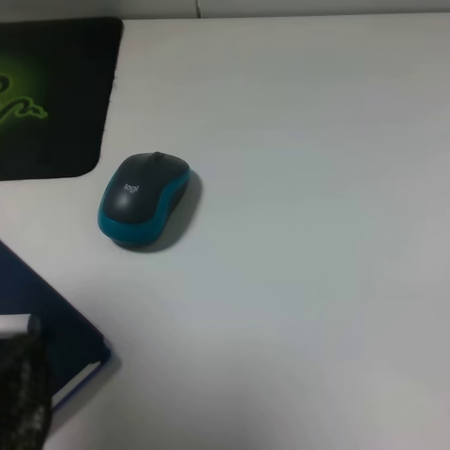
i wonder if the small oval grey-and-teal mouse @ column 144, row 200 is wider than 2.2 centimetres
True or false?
true
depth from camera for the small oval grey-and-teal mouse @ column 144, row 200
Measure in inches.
Looks like 16.9 inches.
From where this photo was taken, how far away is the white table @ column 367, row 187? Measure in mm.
It's about 466 millimetres away.
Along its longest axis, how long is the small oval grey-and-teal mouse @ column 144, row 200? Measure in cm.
around 8.4 centimetres
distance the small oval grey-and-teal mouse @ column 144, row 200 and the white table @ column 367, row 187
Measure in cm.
I get 18.2 centimetres.
